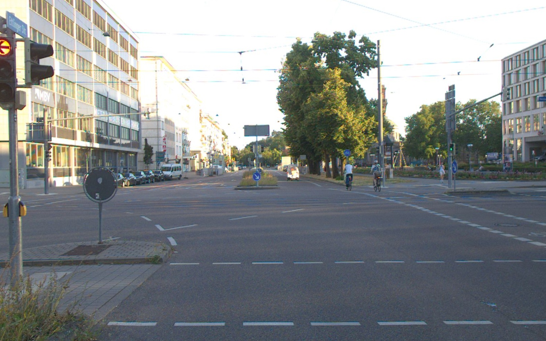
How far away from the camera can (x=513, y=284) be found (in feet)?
26.1

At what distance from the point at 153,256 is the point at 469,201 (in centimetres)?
1598

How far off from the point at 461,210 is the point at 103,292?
14.5 m

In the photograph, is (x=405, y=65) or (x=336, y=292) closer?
(x=336, y=292)

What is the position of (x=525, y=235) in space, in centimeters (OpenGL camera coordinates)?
(577, -141, -1336)

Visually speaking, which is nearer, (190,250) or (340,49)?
(190,250)

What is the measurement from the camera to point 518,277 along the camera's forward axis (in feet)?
27.9

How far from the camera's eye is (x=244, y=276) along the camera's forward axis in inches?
342

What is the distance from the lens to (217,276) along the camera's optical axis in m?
8.66

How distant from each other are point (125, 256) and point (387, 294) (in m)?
4.68

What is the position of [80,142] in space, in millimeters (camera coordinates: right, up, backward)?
(-21988, 3041, -66523)

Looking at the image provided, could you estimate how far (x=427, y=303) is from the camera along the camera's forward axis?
6.86 metres

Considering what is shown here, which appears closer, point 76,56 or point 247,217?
point 247,217

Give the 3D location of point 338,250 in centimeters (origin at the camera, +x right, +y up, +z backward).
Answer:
(128, -148, -1141)

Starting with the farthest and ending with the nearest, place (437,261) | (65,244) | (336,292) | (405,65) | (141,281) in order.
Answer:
(405,65), (65,244), (437,261), (141,281), (336,292)

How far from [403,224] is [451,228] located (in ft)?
4.55

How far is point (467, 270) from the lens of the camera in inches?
357

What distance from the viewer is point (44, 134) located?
45808 mm

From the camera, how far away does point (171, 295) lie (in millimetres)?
7296

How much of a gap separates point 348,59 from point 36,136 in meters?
35.8

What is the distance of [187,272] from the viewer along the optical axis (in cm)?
890

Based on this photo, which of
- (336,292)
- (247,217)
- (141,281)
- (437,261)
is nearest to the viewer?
(336,292)

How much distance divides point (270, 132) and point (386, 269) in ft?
123
